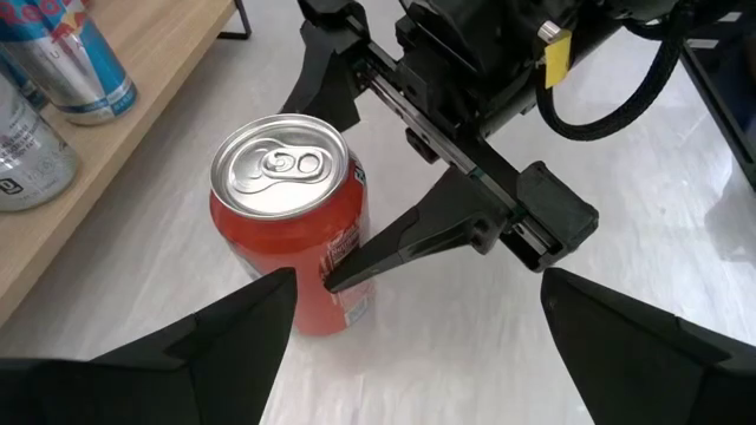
Q: fingertip offset to the tall can at column 38, row 158 in gripper frame? [centimetres] A rough figure will do. Digits only. Positive means right and up and forward.
-21, 1, 12
